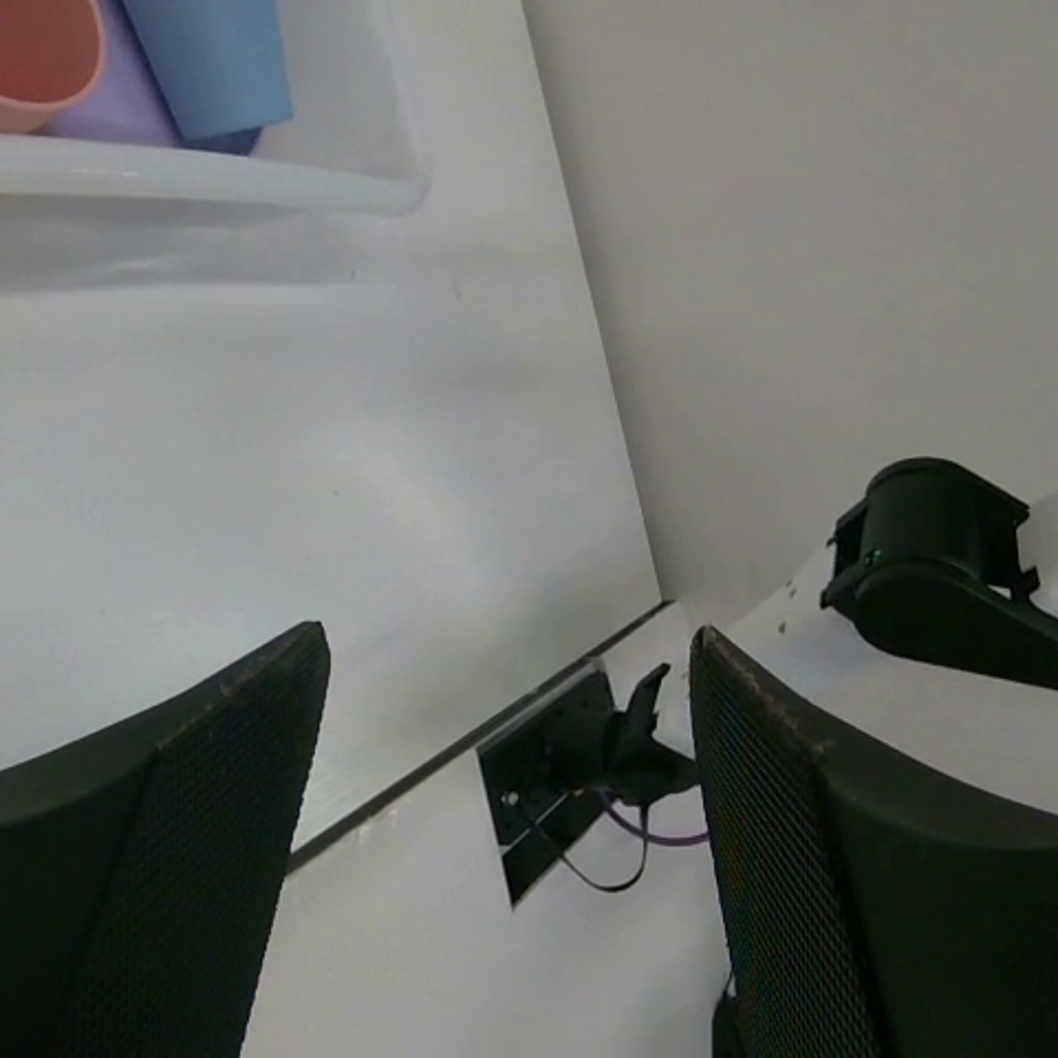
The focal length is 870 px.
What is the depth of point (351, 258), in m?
0.614
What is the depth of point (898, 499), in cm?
46.0
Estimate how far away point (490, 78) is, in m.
0.806
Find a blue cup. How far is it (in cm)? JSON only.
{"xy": [217, 60], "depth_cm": 43.3}
